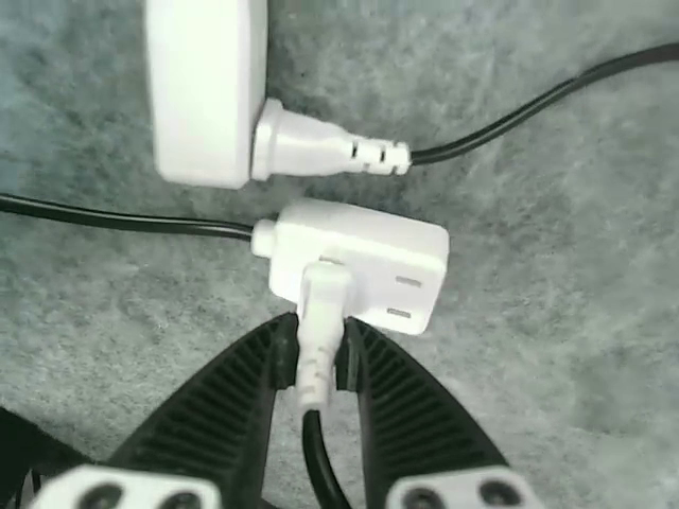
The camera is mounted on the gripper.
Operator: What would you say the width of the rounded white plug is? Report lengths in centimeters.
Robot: 1.1 centimeters
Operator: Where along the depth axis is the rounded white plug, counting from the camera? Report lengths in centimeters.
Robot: 12.8 centimeters
